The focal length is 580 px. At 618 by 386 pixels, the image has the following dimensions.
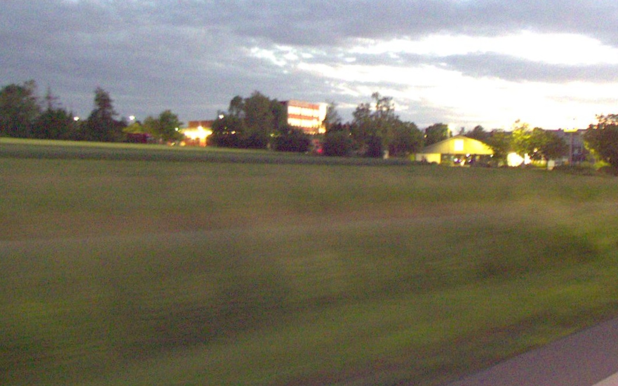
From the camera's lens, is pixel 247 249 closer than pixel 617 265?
Yes

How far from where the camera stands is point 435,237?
9.33m

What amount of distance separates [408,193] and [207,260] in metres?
10.7

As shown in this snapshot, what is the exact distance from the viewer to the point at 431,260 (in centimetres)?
825

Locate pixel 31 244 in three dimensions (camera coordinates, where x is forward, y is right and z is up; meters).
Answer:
(5.45, -2.62, -0.47)

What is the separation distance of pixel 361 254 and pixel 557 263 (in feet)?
12.9

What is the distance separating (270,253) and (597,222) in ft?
28.8

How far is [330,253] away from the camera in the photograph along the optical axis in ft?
24.8

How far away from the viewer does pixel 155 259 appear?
6197 millimetres

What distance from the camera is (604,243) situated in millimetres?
10880

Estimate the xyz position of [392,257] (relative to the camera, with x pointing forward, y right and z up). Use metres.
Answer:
(7.88, 1.12, -0.83)

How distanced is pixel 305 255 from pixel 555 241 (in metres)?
5.08

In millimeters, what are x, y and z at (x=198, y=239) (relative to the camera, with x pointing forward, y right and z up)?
(7282, -1390, -565)

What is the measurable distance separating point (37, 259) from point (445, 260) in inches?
206

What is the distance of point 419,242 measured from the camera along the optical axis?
8685 millimetres

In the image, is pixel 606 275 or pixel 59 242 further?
pixel 606 275

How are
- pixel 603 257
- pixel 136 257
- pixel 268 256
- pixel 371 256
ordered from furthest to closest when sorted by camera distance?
1. pixel 603 257
2. pixel 371 256
3. pixel 268 256
4. pixel 136 257

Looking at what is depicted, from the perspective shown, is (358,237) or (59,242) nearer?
(59,242)

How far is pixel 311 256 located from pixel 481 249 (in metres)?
3.18

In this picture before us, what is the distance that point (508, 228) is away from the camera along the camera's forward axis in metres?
10.1

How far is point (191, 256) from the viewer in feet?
22.9

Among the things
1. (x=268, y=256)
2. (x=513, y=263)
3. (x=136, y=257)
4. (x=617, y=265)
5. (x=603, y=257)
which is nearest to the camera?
(x=136, y=257)

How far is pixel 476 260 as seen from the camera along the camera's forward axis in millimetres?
8712
